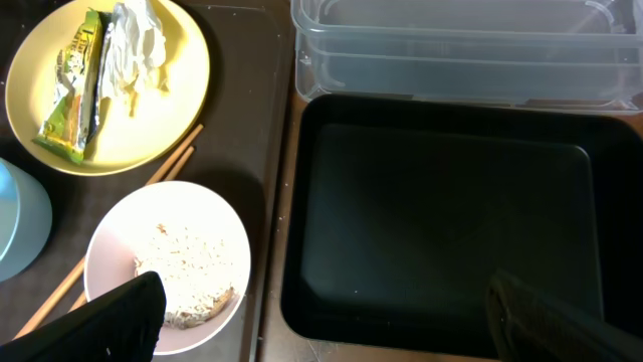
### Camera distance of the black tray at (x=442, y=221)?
28.0 cm

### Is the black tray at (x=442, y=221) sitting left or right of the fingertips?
Right

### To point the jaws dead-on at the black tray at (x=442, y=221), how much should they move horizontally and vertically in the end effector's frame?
10.6 cm right / 7.8 cm down

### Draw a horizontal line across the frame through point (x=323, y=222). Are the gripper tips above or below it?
Below

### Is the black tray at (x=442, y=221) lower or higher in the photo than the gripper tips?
Higher

